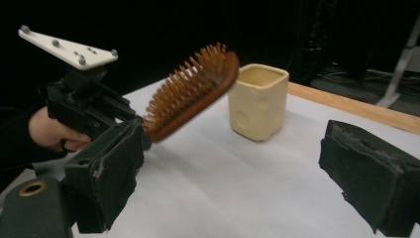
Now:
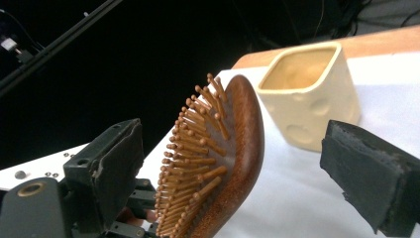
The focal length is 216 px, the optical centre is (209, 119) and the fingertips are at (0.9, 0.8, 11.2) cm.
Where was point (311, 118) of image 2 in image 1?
[254, 109]
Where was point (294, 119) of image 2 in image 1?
[243, 107]
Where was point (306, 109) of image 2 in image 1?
[254, 101]
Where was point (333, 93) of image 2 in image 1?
[273, 98]
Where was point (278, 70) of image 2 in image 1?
[246, 74]
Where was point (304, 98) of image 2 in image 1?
[256, 93]
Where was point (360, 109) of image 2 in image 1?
[282, 123]
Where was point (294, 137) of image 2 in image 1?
[238, 121]
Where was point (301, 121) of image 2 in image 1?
[247, 110]
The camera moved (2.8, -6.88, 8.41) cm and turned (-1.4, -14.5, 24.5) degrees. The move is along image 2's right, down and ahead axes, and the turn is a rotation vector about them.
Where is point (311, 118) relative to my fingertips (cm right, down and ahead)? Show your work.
Same point in image 1: (254, 109)
Lens distortion: small
Without the rotation = (254, 109) rotated by (1.4, 14.5, -24.5) degrees = (304, 71)
Disparity in y = 71 − 118 = -47 px
Pixels from centre = 71 − 119 = -48 px
Depth = (focal length × move down − pixels from centre × move ahead) / disparity = (216 × (-6.88) − (-48) × 8.41) / (-47) = (-1486.08 − (-403.68)) / (-47) = -1082.4 / (-47) = 23.0 cm
Right of the camera = (x − centre x) × depth / focal length = (311 − 209) × 23.0 / 216 = 10.9 cm
Down from the camera = (y − centre y) × depth / focal length = (118 − 119) × 23.0 / 216 = -0.1 cm
Offset = (right, down, depth) − fingertips = (10.9, -0.1, 23.0) − (0.9, 0.8, 11.2) = (10.0, -0.9, 11.8) cm
Is that point where the fingertips would close? no
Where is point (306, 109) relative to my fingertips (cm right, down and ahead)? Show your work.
Same point in image 1: (254, 101)
Lens distortion: small
Without the rotation = (254, 101) rotated by (1.4, 14.5, -24.5) degrees = (300, 63)
Disparity in y = 63 − 109 = -46 px
Pixels from centre = 63 − 119 = -56 px
Depth = (focal length × move down − pixels from centre × move ahead) / disparity = (216 × (-6.88) − (-56) × 8.41) / (-46) = (-1486.08 − (-470.96)) / (-46) = -1015.12 / (-46) = 22.1 cm
Right of the camera = (x − centre x) × depth / focal length = (306 − 209) × 22.1 / 216 = 9.9 cm
Down from the camera = (y − centre y) × depth / focal length = (109 − 119) × 22.1 / 216 = -1.0 cm
Offset = (right, down, depth) − fingertips = (9.9, -1.0, 22.1) − (0.9, 0.8, 11.2) = (9.0, -1.8, 10.9) cm
Is that point where the fingertips would close? no
